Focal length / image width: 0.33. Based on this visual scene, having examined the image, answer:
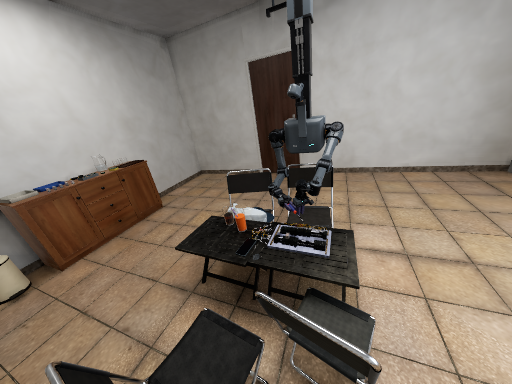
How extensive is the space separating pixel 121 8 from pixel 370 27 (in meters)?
3.276

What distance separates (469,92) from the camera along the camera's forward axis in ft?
7.794

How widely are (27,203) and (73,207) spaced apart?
0.343m

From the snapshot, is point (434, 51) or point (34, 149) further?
point (434, 51)

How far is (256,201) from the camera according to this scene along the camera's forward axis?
2807mm

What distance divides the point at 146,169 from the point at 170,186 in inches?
37.94

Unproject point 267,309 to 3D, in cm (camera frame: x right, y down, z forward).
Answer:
(4.5, 45.7, 72.4)

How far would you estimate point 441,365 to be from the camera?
91.6 cm

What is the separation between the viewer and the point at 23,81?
6.399ft

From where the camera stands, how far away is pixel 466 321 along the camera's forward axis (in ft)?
3.492

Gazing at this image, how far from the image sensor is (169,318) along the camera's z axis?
4.378 feet

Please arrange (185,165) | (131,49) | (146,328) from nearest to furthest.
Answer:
(146,328), (131,49), (185,165)

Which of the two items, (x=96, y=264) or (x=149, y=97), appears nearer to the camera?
(x=96, y=264)

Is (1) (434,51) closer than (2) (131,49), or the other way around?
(1) (434,51)

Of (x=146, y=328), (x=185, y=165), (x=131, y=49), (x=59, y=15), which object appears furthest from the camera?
(x=185, y=165)

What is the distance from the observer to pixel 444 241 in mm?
1609

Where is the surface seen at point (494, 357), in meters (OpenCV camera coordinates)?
(1.171, 0.813, 0.914)

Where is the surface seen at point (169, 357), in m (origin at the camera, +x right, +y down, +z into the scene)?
(-0.399, 0.763, 0.858)

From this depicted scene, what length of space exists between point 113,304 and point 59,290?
71.1 centimetres

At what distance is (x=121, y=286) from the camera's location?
5.480ft

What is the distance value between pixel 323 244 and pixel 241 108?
10.410 ft

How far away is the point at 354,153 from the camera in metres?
3.163

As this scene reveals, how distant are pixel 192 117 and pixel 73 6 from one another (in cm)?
205.5
